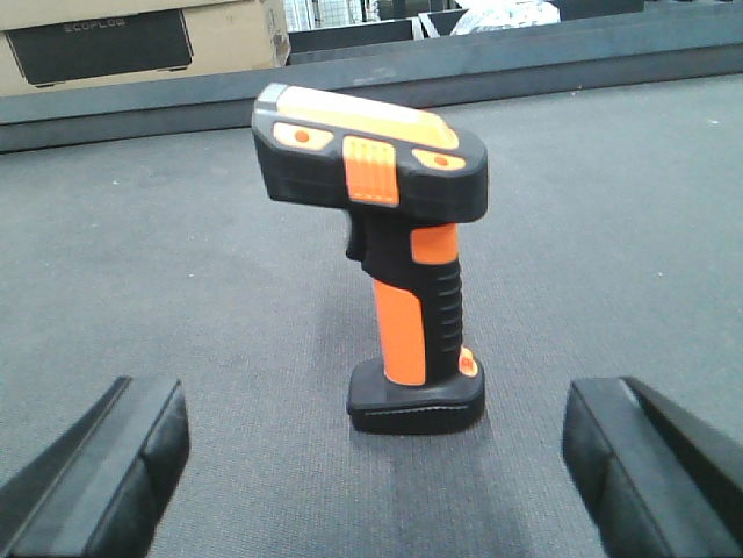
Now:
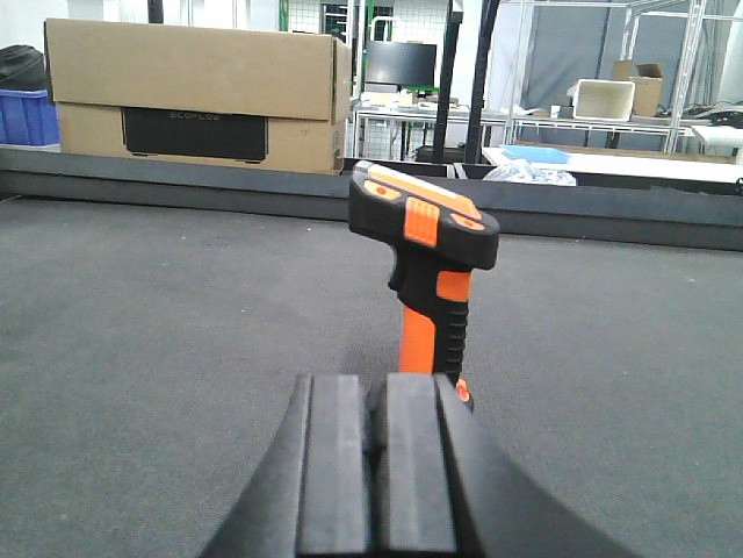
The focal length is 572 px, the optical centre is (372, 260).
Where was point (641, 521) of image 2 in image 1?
hidden
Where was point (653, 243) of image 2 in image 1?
[659, 80]
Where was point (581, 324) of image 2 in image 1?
[595, 213]
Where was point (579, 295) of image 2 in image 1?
[588, 171]
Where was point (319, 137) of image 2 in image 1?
[249, 23]
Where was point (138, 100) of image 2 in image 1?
[22, 18]
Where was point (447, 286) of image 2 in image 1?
[426, 248]
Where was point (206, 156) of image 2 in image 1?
[122, 72]
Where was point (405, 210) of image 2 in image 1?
[344, 161]
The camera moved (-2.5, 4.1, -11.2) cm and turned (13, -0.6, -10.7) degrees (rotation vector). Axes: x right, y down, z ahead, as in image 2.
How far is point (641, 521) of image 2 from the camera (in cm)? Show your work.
Match in image 1: hidden, so can't triangulate
Estimated depth ≈ 33.6 cm
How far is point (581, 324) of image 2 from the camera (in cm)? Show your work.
Match in image 1: (595, 213)
Lens distortion: small
Corrected for the turn = (595, 213) rotated by (-13, 0.6, 10.7) degrees = (598, 387)
Parallax in y = 387 - 324 = 63 px
Pixels from centre = 387 - 260 = 127 px
Depth = (focal length × move down - pixels from centre × move ahead) / parallax = (572 × 4.1 - 127 × (-11.2)) / 63 = (2345.2 - (-1422.4)) / 63 = 3767.6 / 63 = 59.8 cm
